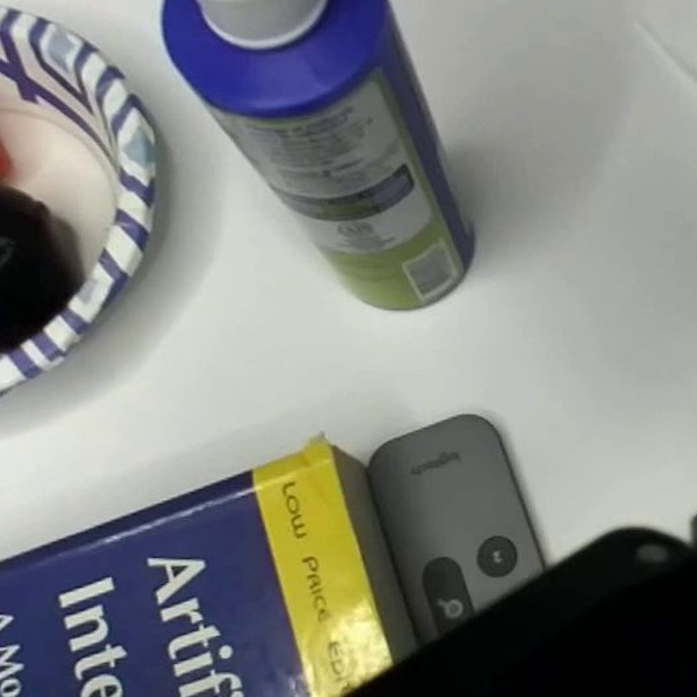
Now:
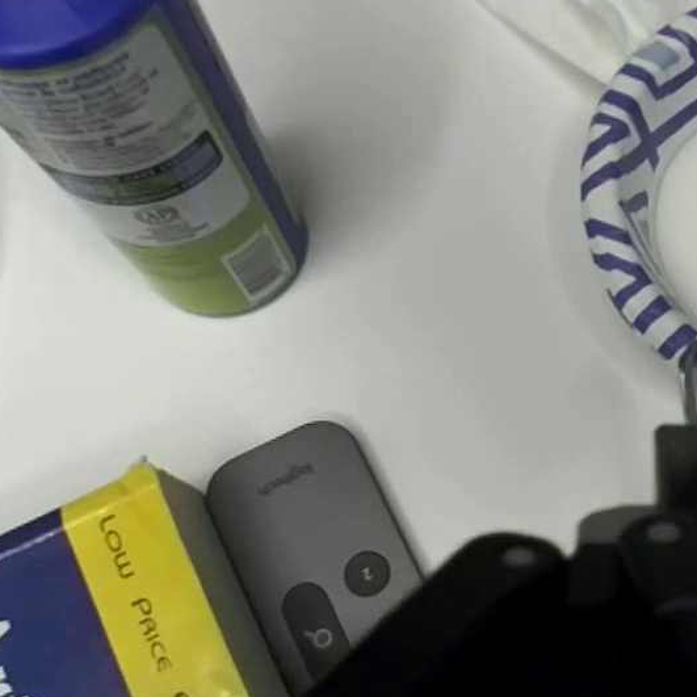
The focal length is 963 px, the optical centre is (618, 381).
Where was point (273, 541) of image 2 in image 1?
[420, 516]
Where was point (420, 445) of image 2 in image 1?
[555, 445]
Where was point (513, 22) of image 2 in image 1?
[681, 58]
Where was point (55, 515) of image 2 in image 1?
[248, 476]
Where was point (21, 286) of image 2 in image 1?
[232, 267]
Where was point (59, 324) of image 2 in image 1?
[260, 304]
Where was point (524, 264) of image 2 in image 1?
[666, 288]
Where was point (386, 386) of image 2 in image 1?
[530, 388]
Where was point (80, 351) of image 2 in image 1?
[275, 329]
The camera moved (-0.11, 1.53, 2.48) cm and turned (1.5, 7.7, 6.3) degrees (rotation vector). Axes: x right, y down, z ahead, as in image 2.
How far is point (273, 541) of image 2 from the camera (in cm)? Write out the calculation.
In image 1: (420, 516)
Lens distortion: small
With the camera's turn undone = (420, 516) rotated by (-1.5, -7.7, -6.3) degrees = (298, 576)
Shift in y = 576 - 541 = 35 px
Pixels from centre = 576 - 381 = 195 px
Depth = (focal length × move down - pixels from centre × move ahead) / shift = (963 × 1.53 - 195 × 2.48) / 35 = (1473.39 - 483.6) / 35 = 989.79 / 35 = 28.3 cm
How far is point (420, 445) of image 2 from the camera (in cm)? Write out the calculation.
In image 1: (555, 445)
Lens distortion: small
With the camera's turn undone = (555, 445) rotated by (-1.5, -7.7, -6.3) degrees = (432, 486)
Shift in y = 486 - 445 = 41 px
Pixels from centre = 486 - 381 = 105 px
Depth = (focal length × move down - pixels from centre × move ahead) / shift = (963 × 1.53 - 105 × 2.48) / 41 = (1473.39 - 260.4) / 41 = 1212.99 / 41 = 29.6 cm
